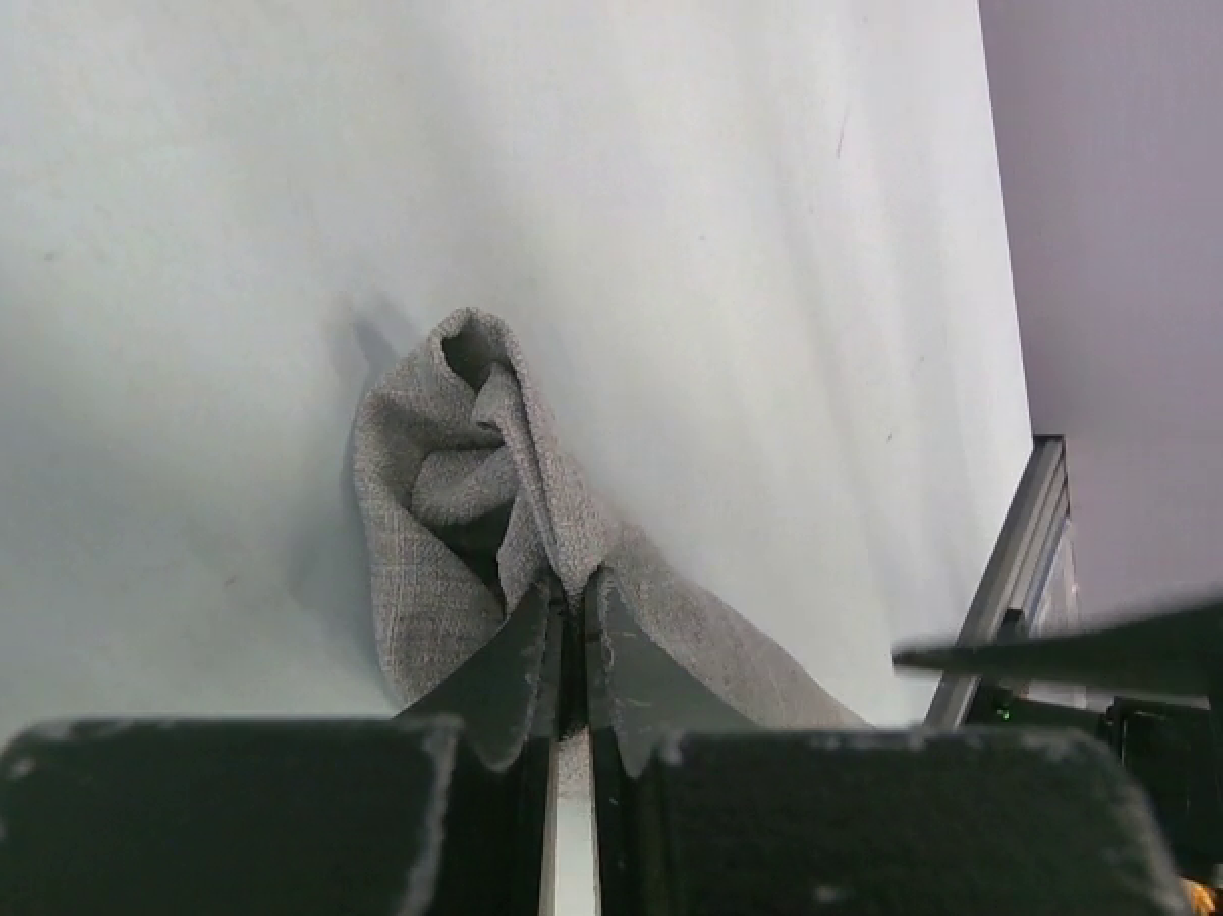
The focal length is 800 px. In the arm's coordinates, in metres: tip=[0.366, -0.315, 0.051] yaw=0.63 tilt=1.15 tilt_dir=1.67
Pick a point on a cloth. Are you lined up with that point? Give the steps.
Cloth: at (471, 493)
Spot straight below the gripper: (474, 573)
Error right in the image ≈ -0.004 m
Error up in the image ≈ 0.017 m
Image right, in the arm's axes = (cos(yaw), sin(yaw)) = (cos(0.63), sin(0.63)) = (0.808, 0.589)
Image up, in the arm's axes = (-sin(yaw), cos(yaw)) = (-0.589, 0.808)
Move = error right × image right + error up × image up = -0.004 × (0.808, 0.589) + 0.017 × (-0.589, 0.808) = (-0.013, 0.011) m
Target = tip + move = (0.366, -0.315) + (-0.013, 0.011) = (0.353, -0.304) m
Distance to move = √((-0.013)² + 0.011²) = 0.017 m
Lined up (within 0.02 m)? 0.017 < 0.02, so yes
